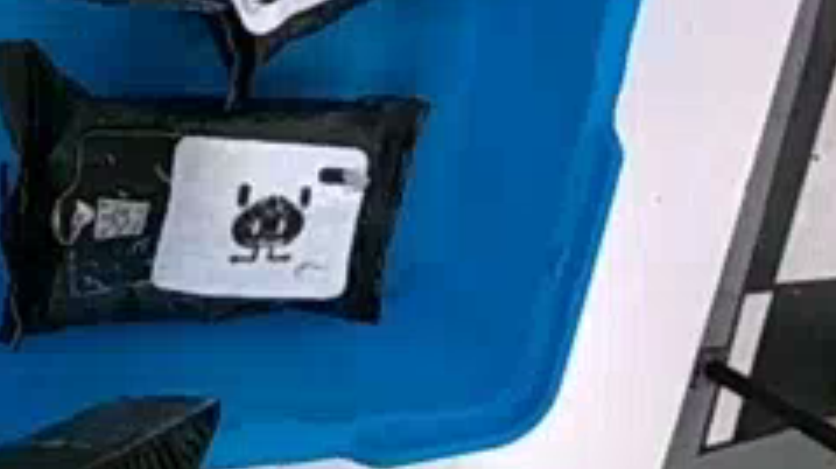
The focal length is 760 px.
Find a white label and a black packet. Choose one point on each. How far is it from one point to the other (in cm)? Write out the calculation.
White label: pixel (264, 197), depth ≈ 25.2 cm
Black packet: pixel (197, 211), depth ≈ 24.1 cm
Difference across the image ≈ 1.9 cm
Depth difference = 25.2 - 24.1 = 1.1 cm
Total distance = √(difference across the image² + depth difference²) = √(1.9² + 1.1²) = 2.2 cm
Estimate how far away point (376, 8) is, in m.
0.28
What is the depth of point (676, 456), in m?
1.84
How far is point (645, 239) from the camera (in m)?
0.41
